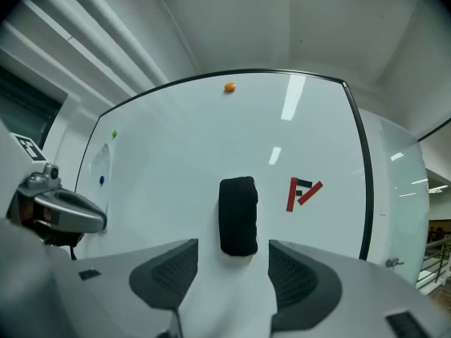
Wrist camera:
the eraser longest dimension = 0.113 metres
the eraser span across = 0.054 metres
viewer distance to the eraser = 0.162 metres
